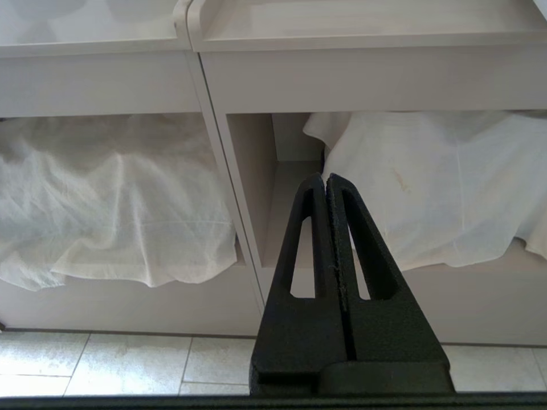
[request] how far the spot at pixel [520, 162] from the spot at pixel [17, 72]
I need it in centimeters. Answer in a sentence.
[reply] As the crow flies, the spot at pixel [520, 162] to the spot at pixel [17, 72] is 79.1cm.
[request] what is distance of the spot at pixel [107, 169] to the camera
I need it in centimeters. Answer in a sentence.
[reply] Along the camera's viewing axis, the spot at pixel [107, 169] is 77.4cm out.
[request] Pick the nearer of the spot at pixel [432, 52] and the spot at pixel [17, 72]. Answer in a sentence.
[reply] Comparing how far the spot at pixel [432, 52] and the spot at pixel [17, 72] are from the camera, the nearer is the spot at pixel [432, 52].
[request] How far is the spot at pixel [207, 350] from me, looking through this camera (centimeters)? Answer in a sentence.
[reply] The estimated depth of the spot at pixel [207, 350] from the camera is 110.9cm.
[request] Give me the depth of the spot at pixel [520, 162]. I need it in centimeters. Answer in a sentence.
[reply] Seen from the camera, the spot at pixel [520, 162] lies at a depth of 63.5cm.
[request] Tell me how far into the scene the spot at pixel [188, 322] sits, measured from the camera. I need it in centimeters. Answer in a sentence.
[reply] The spot at pixel [188, 322] appears at a camera distance of 106.3cm.
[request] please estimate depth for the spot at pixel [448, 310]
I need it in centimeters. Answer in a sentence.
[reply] Along the camera's viewing axis, the spot at pixel [448, 310] is 88.8cm out.
